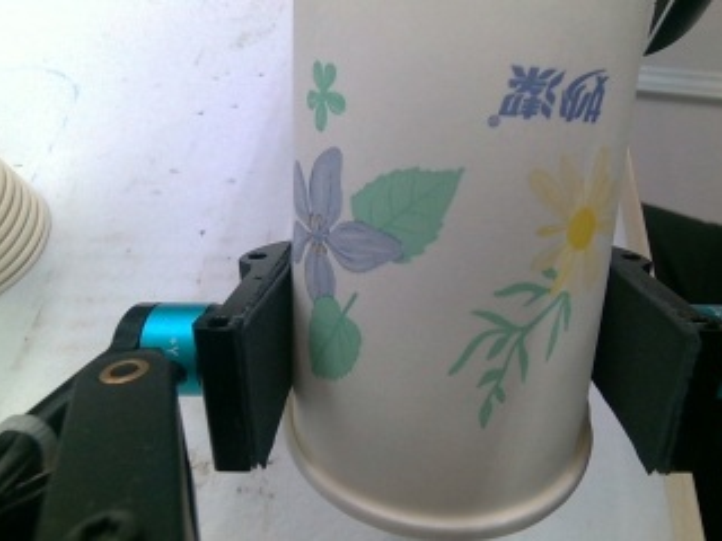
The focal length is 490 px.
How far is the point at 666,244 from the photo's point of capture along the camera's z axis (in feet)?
1.050

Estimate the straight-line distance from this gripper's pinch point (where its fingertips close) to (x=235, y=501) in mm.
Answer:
120

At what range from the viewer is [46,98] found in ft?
0.990

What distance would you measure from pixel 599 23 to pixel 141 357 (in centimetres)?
7.7

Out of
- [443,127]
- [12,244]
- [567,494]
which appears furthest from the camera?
[12,244]

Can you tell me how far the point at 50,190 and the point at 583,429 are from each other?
27.7 centimetres

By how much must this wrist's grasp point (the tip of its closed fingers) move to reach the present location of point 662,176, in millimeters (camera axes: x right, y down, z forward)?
(567, -189, 794)

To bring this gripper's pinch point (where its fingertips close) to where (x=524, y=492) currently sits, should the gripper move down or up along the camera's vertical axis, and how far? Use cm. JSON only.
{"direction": "down", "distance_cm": 3.0}

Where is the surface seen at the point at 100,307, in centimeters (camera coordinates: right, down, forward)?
(-11.6, 1.7, 22.7)

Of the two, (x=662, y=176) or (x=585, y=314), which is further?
(x=662, y=176)

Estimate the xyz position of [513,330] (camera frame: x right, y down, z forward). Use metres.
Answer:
(0.023, 0.009, 0.072)

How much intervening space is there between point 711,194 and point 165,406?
107.6cm

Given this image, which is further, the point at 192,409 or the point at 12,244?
the point at 12,244

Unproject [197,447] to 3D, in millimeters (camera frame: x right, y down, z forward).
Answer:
(-62, 68, 192)

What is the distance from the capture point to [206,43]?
31.2 cm

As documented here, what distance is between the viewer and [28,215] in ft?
0.784

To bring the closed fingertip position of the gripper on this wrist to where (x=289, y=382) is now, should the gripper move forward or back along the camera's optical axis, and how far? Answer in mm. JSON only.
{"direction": "back", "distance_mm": 18}

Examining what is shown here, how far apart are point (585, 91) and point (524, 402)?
4.7 centimetres

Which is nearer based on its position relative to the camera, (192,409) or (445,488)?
(445,488)

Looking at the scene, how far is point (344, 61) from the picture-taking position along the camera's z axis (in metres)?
0.066

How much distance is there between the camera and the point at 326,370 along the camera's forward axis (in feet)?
0.271

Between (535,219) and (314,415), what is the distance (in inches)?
1.98

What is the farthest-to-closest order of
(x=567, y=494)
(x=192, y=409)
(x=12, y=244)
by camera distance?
(x=12, y=244)
(x=192, y=409)
(x=567, y=494)

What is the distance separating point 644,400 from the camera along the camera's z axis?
0.079m

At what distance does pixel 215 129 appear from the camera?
0.901 ft

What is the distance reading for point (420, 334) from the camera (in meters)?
0.072

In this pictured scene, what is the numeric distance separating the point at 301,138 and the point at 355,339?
0.032 metres
